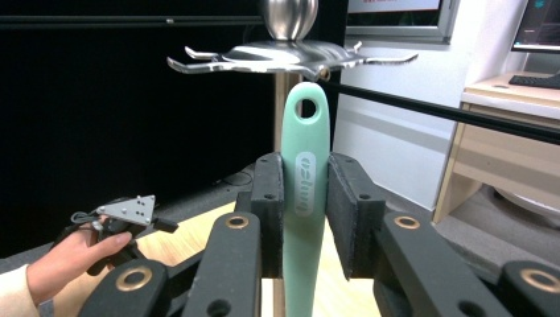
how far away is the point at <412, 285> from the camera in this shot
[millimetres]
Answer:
Around 54 millimetres.
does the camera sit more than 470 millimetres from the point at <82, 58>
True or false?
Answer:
True
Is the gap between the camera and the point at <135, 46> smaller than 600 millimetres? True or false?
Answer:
False
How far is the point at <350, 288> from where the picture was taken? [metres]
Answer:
0.482 metres, roughly.
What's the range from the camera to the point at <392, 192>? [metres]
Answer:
About 1.701 metres from the camera.
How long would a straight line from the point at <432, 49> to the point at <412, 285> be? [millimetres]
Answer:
Looks like 1542 millimetres.
